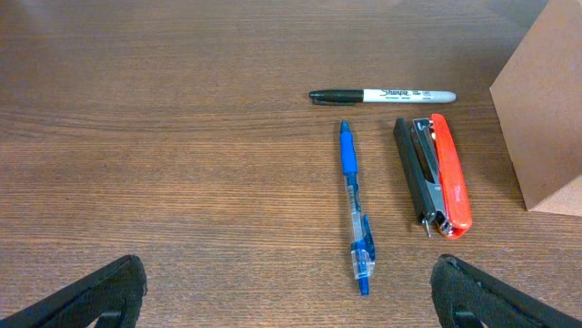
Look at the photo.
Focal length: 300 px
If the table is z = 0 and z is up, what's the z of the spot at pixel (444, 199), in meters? 0.019 m
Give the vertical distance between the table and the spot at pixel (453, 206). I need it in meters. 0.021 m
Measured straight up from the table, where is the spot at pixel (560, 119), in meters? 0.056 m
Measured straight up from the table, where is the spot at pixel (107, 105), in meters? 0.000 m
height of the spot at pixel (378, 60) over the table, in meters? 0.000 m
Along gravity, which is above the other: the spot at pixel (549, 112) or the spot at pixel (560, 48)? the spot at pixel (560, 48)
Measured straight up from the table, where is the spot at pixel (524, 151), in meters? 0.017 m
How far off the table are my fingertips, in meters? 0.109 m
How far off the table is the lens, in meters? 0.207 m
